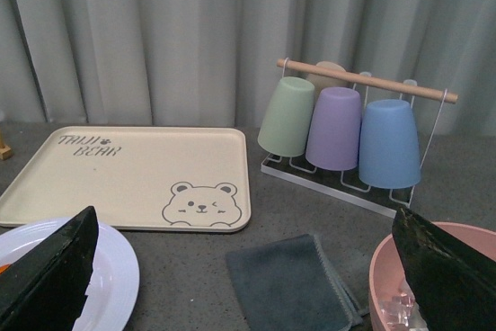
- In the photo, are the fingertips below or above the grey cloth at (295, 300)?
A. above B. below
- A. above
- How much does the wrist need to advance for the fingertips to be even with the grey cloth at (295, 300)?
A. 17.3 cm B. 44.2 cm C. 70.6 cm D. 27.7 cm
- A. 17.3 cm
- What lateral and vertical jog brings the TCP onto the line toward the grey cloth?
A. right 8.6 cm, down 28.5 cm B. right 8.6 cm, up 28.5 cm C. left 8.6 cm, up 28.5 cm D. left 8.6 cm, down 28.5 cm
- A. right 8.6 cm, down 28.5 cm
